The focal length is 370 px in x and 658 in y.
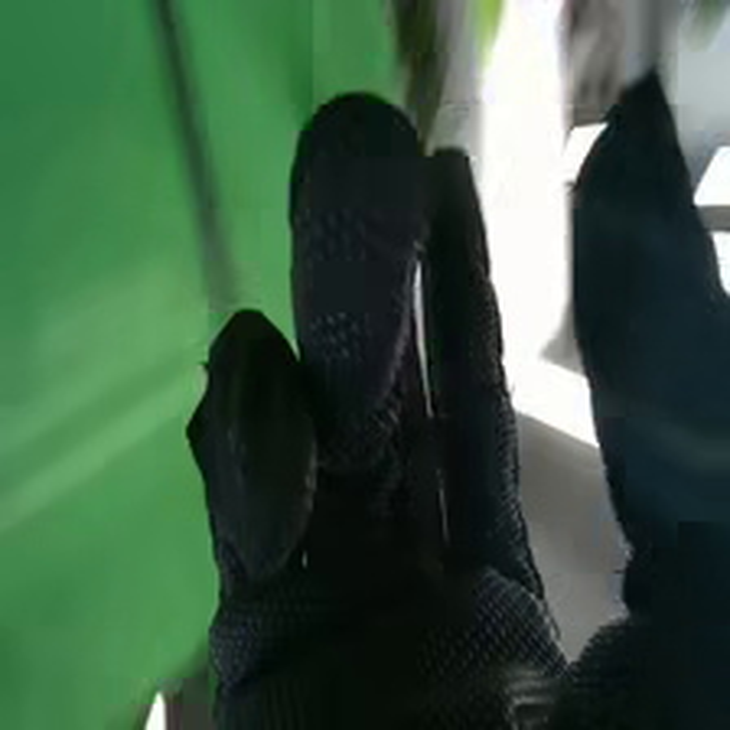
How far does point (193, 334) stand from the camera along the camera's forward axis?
43.26 inches

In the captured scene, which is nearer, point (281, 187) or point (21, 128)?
point (21, 128)

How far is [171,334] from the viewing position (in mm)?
1066

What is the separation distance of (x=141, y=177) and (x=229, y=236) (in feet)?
0.776

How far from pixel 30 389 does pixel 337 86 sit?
0.986m

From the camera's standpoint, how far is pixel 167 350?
1.065m

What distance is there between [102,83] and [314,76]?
57.9 centimetres

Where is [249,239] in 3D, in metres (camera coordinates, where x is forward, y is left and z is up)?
(1.137, 0.369, 0.214)

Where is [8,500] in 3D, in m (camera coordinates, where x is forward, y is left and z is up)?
(0.902, 0.888, -0.191)

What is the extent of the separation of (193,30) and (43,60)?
330mm

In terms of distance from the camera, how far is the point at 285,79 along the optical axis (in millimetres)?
1133

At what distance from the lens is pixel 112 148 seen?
0.937 metres

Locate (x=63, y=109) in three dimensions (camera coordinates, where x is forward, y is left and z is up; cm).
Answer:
(88.1, 73.6, 34.4)

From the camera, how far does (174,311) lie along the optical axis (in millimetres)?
1065

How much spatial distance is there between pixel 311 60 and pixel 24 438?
3.207 ft

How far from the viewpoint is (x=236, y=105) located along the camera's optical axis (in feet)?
3.486

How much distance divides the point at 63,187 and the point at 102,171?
3.40 inches

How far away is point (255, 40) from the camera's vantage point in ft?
3.478

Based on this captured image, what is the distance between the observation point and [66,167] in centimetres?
90.1
